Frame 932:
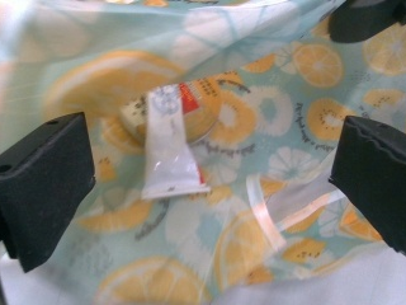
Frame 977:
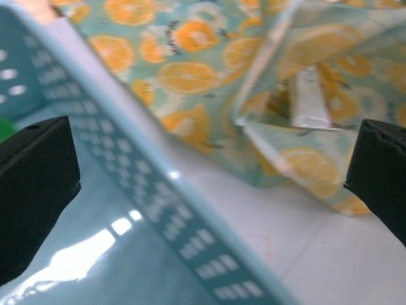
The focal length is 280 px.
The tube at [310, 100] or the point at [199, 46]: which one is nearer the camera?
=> tube at [310, 100]
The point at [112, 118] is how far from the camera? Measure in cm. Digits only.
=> 13.3
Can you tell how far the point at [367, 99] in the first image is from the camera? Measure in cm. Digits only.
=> 24.2
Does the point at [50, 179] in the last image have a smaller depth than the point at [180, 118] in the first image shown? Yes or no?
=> Yes
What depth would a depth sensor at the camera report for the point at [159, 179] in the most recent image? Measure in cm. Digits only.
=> 13.2
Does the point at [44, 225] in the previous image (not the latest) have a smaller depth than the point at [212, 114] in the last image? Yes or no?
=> Yes
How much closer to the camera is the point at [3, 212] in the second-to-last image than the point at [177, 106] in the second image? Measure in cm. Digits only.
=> 17.2
